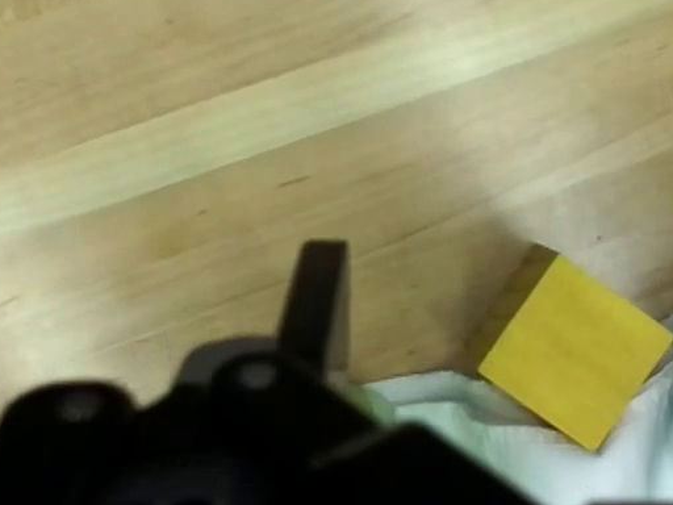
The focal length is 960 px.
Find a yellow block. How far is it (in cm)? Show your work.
Position in the image: (579, 349)
Endpoints: (526, 408), (608, 287)
Span in pixels = √((608 − 526)² + (408 − 287)²) = 146 px
True span ≈ 5.1 cm
Depth = focal length × true span / span in pixels = 960 × 5.1 / 146 = 33.5 cm
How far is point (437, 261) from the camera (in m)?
0.388
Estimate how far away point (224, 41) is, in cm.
38.5
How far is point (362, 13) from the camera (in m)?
0.389
